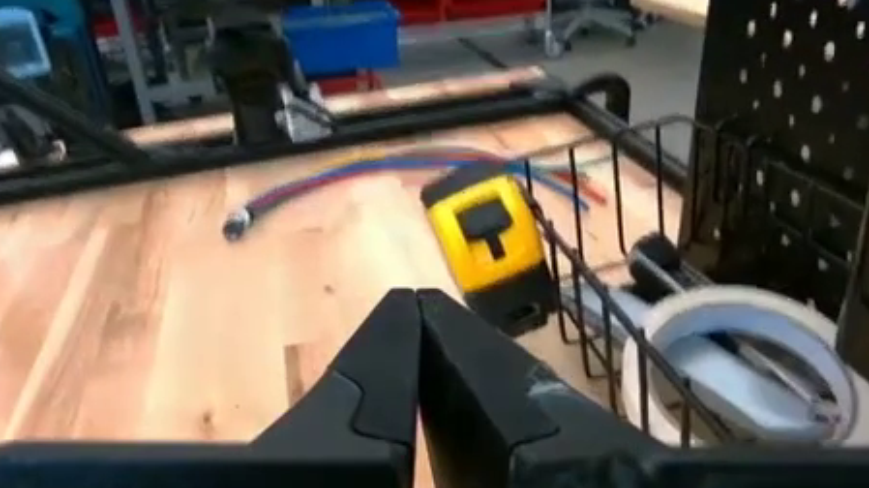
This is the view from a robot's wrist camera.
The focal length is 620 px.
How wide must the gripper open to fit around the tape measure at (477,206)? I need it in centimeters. about 4.8 centimeters
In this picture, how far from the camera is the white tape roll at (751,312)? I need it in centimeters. about 29.4 centimeters
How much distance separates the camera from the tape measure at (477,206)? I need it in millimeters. about 315 millimeters
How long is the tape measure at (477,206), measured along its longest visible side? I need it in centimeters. about 9.4 centimeters
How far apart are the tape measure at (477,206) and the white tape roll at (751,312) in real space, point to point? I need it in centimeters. about 14.0 centimeters
